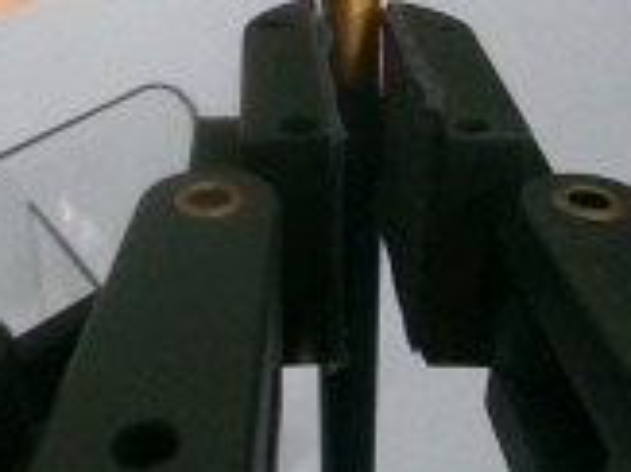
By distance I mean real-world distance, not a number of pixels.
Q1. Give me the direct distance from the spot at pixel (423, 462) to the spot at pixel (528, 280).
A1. approx. 21.6 cm

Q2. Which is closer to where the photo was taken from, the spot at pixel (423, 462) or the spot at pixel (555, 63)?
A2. the spot at pixel (423, 462)

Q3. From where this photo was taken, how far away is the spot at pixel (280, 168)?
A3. approx. 8.3 cm

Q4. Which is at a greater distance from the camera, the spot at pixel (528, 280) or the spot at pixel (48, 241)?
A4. the spot at pixel (48, 241)

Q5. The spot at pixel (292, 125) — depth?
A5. approx. 8.6 cm

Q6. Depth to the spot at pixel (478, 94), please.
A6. approx. 9.0 cm

